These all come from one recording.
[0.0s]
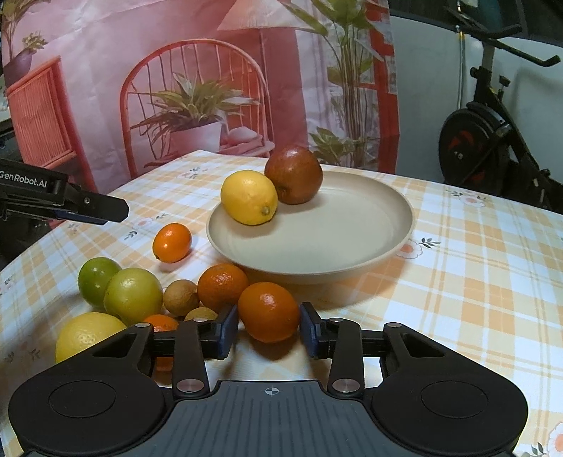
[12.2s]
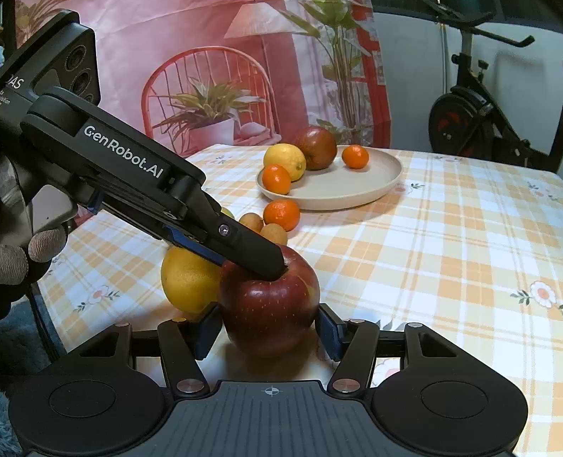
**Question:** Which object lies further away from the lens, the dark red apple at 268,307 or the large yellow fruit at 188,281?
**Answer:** The large yellow fruit lies farther out.

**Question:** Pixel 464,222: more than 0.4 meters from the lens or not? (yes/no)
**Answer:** No

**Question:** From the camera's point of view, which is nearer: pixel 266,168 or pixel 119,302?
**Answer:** That's pixel 119,302.

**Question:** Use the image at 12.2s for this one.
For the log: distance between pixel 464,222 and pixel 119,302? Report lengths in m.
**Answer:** Roughly 0.365 meters in a straight line.

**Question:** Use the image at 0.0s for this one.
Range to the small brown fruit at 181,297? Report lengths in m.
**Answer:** Its depth is about 0.170 meters.

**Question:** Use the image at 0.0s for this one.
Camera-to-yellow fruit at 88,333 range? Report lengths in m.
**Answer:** I'd estimate 0.105 meters.

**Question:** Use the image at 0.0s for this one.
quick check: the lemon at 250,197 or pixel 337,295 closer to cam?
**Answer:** It's pixel 337,295.

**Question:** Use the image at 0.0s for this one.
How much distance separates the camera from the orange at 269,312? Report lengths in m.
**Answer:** It's about 0.123 meters away.

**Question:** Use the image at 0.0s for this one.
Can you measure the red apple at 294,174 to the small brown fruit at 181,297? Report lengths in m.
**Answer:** Around 0.168 meters.

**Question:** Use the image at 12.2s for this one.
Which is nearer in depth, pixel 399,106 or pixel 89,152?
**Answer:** Pixel 89,152 sits closer.

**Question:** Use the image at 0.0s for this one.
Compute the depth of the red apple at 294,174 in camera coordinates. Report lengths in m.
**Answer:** The camera is 0.272 meters from the red apple at 294,174.

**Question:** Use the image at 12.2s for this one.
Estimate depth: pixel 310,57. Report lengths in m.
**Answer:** Estimated at 0.760 meters.

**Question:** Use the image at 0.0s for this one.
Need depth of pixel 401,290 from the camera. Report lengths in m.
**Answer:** Pixel 401,290 sits about 0.178 meters away.

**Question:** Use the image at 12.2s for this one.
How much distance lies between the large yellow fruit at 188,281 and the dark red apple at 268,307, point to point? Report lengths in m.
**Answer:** About 0.079 meters, straight-line.

